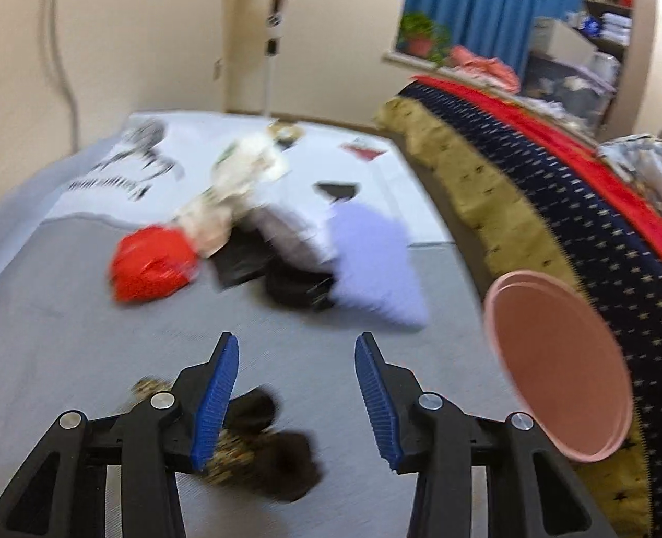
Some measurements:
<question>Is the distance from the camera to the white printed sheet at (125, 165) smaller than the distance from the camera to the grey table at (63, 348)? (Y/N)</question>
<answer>N</answer>
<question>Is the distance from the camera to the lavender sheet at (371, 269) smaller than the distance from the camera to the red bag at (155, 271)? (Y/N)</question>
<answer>N</answer>
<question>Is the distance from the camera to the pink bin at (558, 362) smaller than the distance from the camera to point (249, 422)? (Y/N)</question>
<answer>N</answer>
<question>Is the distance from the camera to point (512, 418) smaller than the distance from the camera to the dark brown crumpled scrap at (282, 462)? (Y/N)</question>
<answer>Y</answer>
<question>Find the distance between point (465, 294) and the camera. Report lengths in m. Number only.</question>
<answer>0.287</answer>
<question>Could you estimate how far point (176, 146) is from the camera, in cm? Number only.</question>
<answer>41.8</answer>
